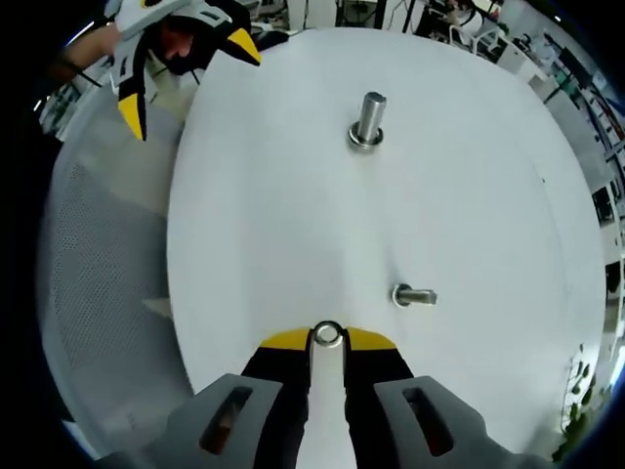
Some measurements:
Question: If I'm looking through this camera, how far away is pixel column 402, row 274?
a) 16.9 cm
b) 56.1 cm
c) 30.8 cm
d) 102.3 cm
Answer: a)

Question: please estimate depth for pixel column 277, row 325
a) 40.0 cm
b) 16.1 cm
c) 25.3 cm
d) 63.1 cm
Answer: b)

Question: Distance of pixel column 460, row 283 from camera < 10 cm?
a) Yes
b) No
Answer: b)

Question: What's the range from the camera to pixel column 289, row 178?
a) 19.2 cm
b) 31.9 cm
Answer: a)

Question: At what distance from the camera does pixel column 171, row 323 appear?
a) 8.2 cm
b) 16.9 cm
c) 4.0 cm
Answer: b)

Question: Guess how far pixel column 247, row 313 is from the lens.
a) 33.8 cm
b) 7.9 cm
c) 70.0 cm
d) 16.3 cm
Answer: d)

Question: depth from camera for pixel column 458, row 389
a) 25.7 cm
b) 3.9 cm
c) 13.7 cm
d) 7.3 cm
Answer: c)

